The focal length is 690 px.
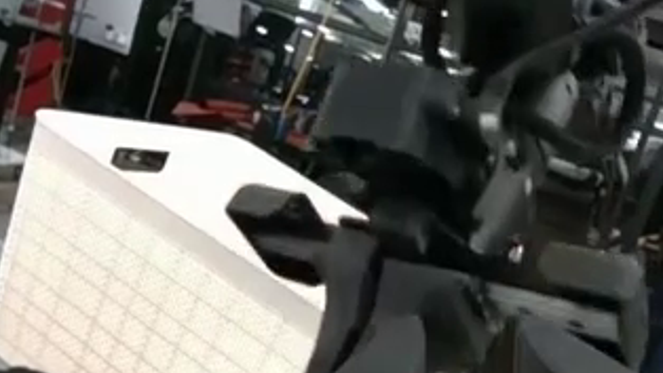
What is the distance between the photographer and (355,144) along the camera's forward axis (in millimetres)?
239

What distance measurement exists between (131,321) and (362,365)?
0.51 meters

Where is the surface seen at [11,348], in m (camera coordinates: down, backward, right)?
(0.146, -0.631, -0.282)

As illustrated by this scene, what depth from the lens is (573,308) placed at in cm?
23.2

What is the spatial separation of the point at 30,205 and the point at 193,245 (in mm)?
173

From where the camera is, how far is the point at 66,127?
608 millimetres

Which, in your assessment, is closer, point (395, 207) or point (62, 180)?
point (395, 207)

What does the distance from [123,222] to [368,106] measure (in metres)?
0.37

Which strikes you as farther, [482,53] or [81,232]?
[81,232]

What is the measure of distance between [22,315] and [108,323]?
0.333ft

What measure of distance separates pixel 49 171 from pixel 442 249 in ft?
1.42

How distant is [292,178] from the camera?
82.5 cm

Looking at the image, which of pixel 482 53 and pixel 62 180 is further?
pixel 62 180

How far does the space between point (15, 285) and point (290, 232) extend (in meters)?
0.41

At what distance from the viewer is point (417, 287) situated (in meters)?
0.26

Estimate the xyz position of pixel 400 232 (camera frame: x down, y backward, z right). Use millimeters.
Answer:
(18, -259, 27)

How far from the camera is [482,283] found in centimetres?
25.8

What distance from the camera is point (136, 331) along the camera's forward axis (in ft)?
1.84

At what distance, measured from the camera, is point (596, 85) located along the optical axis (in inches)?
12.09

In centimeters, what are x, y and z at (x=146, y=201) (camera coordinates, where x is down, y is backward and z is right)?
(1.2, -54.4, -14.0)

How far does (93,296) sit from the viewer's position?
0.58 m
